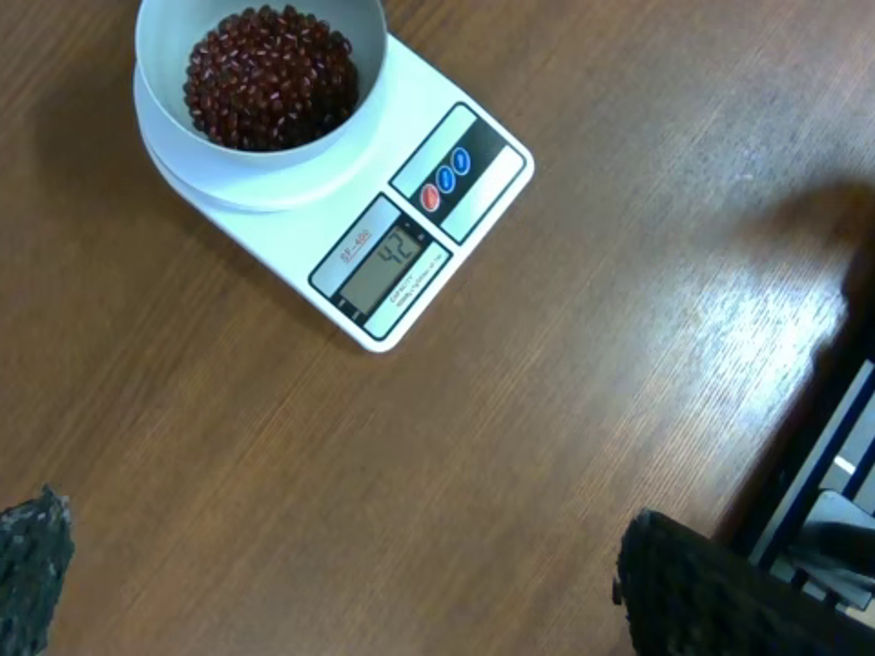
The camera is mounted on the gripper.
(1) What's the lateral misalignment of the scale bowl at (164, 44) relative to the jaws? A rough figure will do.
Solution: Close to 97 mm to the left.
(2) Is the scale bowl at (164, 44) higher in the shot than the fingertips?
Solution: Yes.
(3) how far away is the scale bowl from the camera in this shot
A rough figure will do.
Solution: Somewhere near 299 mm.
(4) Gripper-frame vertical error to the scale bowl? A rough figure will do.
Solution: 70 mm up in the tool frame.
